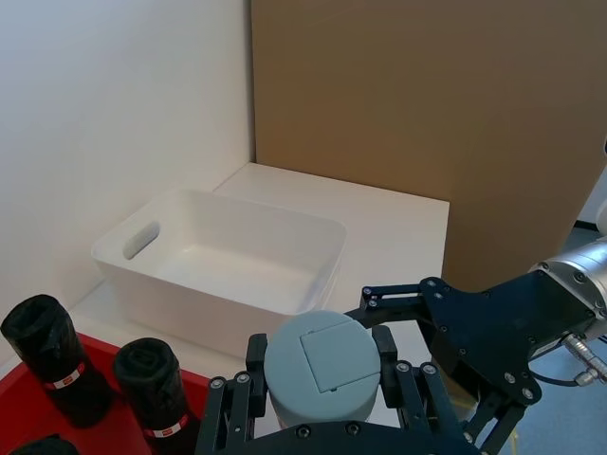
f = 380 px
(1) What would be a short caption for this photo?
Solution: Robot gripper holding a round-lidded container
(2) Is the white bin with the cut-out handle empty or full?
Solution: Empty
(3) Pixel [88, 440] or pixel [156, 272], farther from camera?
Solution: It would be pixel [156, 272].
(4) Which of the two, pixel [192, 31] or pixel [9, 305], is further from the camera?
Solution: Pixel [192, 31] is further away.
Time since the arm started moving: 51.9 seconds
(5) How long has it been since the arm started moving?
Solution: It has been 51.9 seconds since the arm started moving.
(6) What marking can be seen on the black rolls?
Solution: Each of the two clearest black rolls has a red and white label near its lower end.
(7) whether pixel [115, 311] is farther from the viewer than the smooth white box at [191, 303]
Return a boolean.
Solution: true
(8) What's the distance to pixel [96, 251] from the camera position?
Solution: Maybe 471 millimetres.
